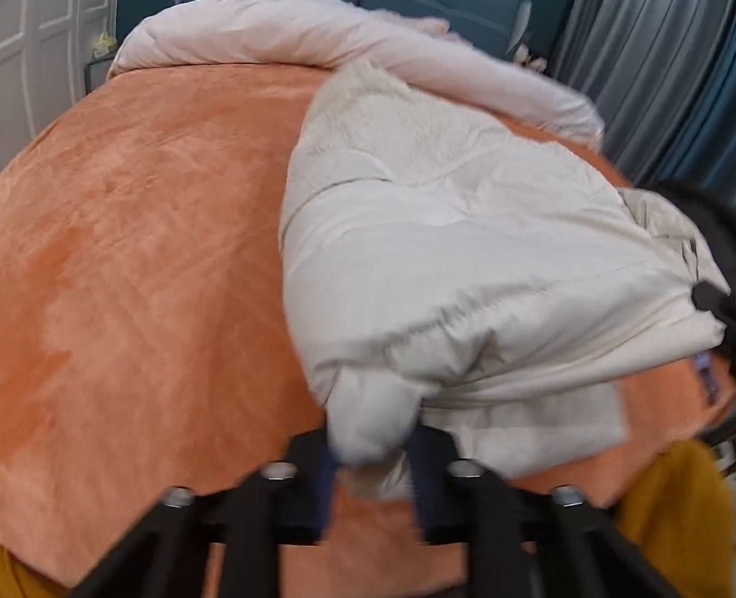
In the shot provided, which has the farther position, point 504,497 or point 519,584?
point 504,497

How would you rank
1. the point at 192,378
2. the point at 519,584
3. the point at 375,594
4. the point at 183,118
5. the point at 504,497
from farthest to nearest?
the point at 183,118, the point at 192,378, the point at 375,594, the point at 504,497, the point at 519,584

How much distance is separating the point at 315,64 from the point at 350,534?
1.041 meters

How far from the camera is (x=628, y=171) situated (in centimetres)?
127.7

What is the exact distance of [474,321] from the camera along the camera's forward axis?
9.7 cm

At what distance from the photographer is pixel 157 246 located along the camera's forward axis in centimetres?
26.3

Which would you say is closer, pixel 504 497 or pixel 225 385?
pixel 504 497

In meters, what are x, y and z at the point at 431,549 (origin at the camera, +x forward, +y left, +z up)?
(0.156, -0.036, -0.145)

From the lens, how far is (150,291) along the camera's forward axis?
23.1 centimetres

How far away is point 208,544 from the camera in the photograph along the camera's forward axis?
60 mm

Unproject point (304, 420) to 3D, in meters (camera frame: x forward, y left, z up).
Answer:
(0.198, 0.039, -0.074)

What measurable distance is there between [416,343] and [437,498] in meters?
0.044

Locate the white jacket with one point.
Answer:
(460, 260)

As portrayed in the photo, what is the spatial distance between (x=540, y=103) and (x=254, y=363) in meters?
1.189

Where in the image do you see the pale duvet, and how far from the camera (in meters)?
[318,37], 0.720 meters

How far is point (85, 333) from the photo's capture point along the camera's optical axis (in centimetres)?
19.1

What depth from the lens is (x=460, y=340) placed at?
95 millimetres

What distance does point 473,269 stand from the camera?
110 millimetres

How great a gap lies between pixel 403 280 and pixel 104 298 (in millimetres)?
250

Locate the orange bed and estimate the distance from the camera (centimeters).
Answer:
(117, 260), 24.2 centimeters
